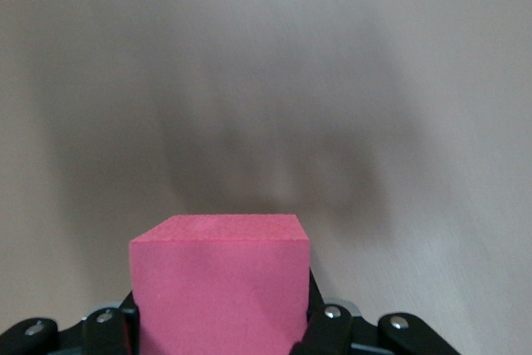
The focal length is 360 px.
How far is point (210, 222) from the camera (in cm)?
15.7
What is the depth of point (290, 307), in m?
0.117
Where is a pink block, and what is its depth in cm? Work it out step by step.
Pixel: (219, 279)
Endpoints: (133, 290), (307, 290)
Size in pixels = 307 - 133 = 174 px
True size ~ 5.8 cm
Depth = focal length * true size / size in pixels = 360 * 5.8 / 174 = 12.0 cm
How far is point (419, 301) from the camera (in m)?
0.185
